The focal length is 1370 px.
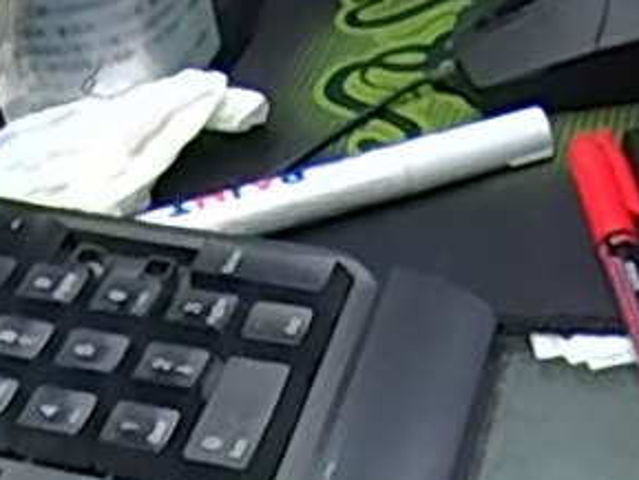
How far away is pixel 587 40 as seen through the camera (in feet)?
1.320

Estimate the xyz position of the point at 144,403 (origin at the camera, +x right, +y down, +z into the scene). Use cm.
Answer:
(-3.8, 3.6, 29.7)

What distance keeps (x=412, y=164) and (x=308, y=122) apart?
0.059m

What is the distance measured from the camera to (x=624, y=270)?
1.110 feet

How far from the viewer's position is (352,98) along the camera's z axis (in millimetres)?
445

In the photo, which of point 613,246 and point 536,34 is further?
point 536,34

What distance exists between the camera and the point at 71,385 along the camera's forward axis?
30.2 centimetres

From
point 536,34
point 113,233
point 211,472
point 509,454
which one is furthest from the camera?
point 536,34

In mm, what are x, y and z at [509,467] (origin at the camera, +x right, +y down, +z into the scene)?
(44, 52, 315)

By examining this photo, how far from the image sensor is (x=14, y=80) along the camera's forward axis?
16.18 inches

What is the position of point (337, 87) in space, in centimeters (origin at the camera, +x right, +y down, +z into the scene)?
(0.6, -5.0, 45.0)

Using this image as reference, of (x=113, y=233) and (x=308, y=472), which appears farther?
(x=113, y=233)

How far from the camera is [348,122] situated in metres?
0.435

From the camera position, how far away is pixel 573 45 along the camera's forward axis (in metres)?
0.404

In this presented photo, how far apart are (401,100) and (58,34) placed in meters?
0.110

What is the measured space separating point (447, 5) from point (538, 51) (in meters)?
0.082

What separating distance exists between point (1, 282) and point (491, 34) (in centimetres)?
17.4

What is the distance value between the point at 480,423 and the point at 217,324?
6.7 centimetres

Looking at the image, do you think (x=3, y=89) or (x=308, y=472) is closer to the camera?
(x=308, y=472)

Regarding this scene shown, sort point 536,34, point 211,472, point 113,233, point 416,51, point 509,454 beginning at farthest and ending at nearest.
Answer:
point 416,51, point 536,34, point 113,233, point 509,454, point 211,472

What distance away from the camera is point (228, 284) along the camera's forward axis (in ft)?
1.078

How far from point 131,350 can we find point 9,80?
0.134m

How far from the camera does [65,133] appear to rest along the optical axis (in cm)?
41.3
